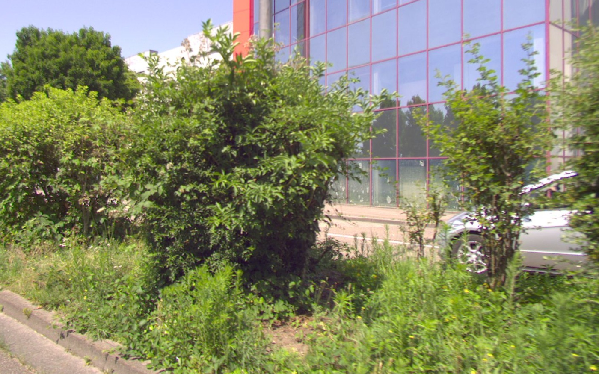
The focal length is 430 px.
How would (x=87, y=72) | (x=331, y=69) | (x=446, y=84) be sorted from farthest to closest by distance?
(x=87, y=72) → (x=446, y=84) → (x=331, y=69)

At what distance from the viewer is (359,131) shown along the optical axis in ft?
10.3

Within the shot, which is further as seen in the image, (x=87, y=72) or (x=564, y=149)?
(x=87, y=72)

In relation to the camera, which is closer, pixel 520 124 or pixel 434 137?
pixel 520 124

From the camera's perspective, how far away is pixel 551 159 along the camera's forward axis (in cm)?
319

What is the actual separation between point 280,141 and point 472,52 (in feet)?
5.43

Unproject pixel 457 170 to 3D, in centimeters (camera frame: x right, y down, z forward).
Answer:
(136, -15, 388)

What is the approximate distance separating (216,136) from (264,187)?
0.55 meters

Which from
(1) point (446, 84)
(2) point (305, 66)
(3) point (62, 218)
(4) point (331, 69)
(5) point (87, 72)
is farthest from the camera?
(5) point (87, 72)

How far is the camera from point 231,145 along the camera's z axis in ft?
10.8

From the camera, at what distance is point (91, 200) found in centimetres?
571

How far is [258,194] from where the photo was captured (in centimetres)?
321

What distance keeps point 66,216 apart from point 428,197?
524 centimetres

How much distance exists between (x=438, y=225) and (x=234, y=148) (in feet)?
6.00

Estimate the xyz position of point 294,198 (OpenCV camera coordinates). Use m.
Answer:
(-0.04, 0.08, 3.16)

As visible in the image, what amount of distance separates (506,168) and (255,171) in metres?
1.83

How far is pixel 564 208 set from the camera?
2.58 m

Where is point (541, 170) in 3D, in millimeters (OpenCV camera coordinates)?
(1648, -115, 3123)

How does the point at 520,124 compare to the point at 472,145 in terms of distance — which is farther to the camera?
the point at 472,145

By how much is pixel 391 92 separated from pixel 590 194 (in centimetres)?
132

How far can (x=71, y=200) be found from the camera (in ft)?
18.6

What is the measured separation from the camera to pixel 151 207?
6537 mm

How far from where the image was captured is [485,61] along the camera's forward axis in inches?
135
